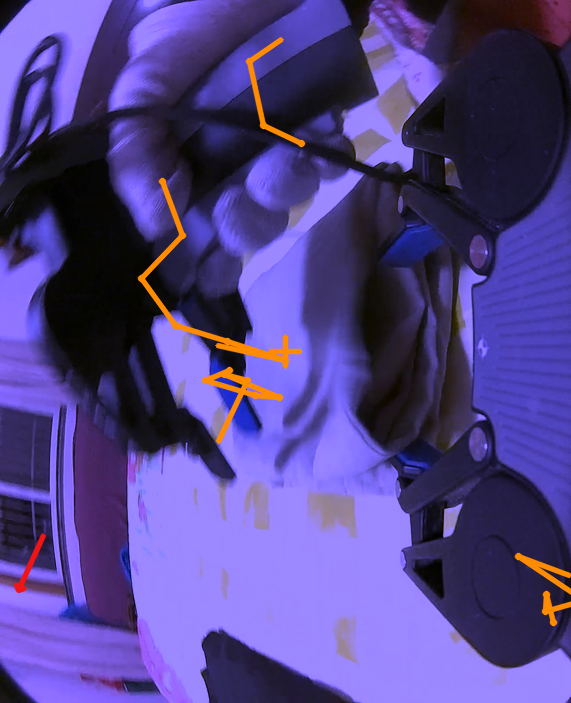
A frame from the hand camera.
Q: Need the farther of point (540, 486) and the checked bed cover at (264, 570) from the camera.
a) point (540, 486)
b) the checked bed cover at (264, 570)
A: b
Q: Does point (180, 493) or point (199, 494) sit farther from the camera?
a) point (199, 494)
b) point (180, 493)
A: b
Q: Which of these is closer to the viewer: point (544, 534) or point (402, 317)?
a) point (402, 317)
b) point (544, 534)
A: b
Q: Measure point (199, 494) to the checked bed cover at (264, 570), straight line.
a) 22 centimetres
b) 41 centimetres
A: a
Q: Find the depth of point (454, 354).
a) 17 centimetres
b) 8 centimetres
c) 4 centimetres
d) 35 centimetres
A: a
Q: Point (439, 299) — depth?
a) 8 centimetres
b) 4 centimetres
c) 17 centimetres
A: c
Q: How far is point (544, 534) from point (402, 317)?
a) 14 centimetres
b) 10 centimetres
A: a
